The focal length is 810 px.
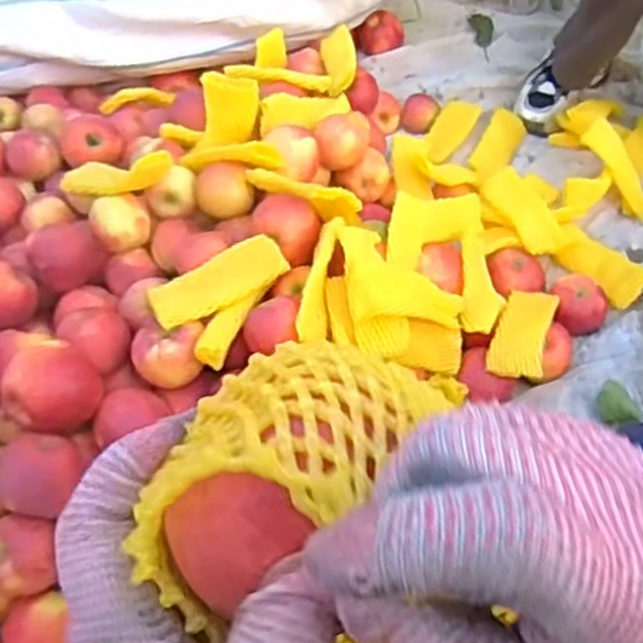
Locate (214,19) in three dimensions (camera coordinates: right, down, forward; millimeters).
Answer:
(-165, -479, 1279)

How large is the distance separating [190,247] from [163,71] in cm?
47.2

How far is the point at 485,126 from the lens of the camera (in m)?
1.30

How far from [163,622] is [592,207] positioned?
3.381 feet

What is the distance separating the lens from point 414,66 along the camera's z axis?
1432 mm

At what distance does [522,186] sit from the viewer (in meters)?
1.11

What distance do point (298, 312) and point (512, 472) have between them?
750 millimetres

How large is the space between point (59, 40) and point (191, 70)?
20.0 cm

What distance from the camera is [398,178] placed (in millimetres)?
1154

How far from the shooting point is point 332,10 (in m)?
1.31

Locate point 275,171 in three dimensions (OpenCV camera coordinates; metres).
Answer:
(-0.052, -0.184, 0.987)

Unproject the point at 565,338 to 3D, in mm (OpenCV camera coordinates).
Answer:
(304, 20, 979)

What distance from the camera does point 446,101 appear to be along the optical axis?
137.2cm

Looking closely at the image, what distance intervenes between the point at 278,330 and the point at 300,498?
27.74 inches

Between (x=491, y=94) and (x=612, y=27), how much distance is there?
0.27 metres

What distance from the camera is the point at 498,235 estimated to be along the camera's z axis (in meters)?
1.07

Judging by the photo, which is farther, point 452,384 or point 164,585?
point 452,384

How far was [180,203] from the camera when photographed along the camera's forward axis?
40.67 inches

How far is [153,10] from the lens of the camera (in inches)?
49.58
